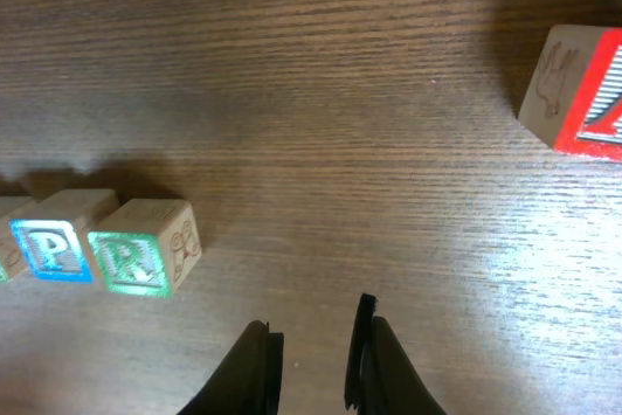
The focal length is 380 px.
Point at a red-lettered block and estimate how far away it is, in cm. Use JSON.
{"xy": [595, 110], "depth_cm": 9.4}
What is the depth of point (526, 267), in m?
0.150
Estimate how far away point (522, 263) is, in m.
0.150
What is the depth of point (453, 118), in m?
0.131
